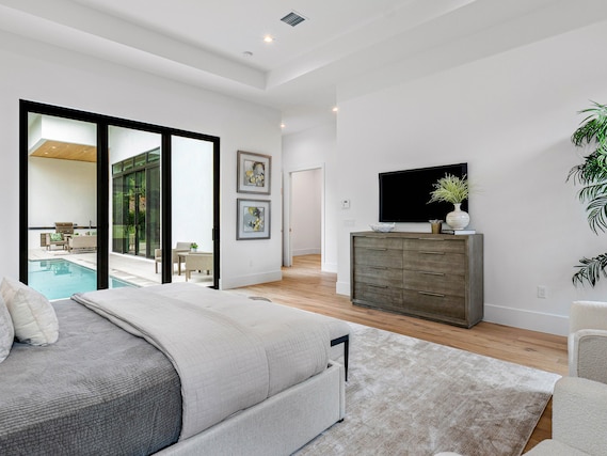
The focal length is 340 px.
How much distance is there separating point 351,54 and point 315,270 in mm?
4661

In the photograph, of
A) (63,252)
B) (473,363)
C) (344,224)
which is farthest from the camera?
(344,224)

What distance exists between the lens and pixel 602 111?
3001 millimetres

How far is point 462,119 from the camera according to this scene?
401 cm

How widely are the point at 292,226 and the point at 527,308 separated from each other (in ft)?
23.9

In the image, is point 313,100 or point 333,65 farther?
point 313,100

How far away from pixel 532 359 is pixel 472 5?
10.7ft

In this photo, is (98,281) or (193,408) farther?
(98,281)

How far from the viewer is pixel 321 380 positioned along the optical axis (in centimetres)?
176

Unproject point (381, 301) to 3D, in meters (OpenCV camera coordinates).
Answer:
(0.99, 0.93, 4.31)

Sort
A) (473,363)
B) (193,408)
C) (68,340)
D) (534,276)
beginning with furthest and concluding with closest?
(534,276)
(473,363)
(68,340)
(193,408)

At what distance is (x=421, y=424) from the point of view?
1883 mm

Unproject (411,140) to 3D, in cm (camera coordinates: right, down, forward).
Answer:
(142, -115, 449)

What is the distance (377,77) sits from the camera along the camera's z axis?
4769mm

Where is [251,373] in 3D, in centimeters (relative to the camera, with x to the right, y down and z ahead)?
(-22, 60, 144)

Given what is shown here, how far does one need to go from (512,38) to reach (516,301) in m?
2.79

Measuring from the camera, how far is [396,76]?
457 centimetres

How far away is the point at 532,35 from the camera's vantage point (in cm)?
344

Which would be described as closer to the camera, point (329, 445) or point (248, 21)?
point (329, 445)

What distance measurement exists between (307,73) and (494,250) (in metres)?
3.31

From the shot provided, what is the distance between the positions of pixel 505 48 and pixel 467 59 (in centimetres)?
39

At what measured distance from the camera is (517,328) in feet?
11.7

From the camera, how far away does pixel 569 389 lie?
1.10m
